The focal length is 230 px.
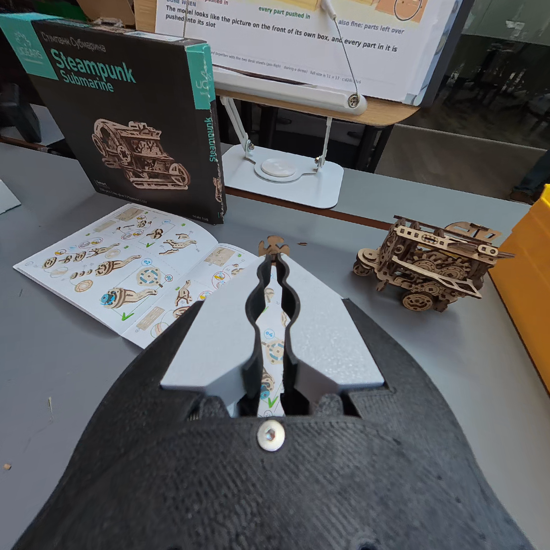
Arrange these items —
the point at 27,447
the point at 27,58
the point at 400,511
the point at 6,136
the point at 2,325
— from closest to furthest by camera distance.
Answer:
the point at 400,511 < the point at 27,447 < the point at 2,325 < the point at 27,58 < the point at 6,136

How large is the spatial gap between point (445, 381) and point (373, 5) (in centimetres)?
34.7

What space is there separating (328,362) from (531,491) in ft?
0.701

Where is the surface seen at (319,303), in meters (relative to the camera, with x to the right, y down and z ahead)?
(0.018, 0.012, 0.093)

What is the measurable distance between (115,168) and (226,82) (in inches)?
6.65

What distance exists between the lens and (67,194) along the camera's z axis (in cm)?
32.5

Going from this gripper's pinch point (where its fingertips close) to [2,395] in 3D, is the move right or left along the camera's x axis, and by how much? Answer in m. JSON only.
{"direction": "left", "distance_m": 0.194}

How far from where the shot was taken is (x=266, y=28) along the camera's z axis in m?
0.238

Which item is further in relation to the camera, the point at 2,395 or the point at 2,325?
the point at 2,325

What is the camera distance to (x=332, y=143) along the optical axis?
1077 mm

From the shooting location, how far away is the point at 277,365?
0.195m

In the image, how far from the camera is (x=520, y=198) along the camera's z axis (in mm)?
1947

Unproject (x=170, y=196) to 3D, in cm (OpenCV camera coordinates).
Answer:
(-13.3, -9.9, 29.2)

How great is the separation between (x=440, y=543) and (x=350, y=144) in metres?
1.266

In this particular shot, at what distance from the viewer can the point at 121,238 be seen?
0.862 feet

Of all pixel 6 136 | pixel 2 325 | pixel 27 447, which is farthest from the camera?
pixel 6 136

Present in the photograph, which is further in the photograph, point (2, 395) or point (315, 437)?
point (2, 395)

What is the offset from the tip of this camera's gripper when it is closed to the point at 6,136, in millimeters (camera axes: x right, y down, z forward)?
(-488, -239, 267)

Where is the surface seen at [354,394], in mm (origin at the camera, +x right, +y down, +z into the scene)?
(21, 32, 62)

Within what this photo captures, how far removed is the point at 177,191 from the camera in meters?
0.283

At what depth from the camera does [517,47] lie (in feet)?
9.854

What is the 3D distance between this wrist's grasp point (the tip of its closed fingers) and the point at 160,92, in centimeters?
18.5

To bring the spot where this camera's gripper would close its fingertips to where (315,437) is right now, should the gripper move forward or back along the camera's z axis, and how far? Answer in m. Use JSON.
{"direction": "back", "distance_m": 0.103}

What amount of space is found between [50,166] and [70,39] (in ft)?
0.825

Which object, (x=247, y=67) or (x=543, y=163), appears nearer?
(x=247, y=67)

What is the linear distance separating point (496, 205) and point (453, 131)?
383.0 centimetres

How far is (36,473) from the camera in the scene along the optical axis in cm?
14.1
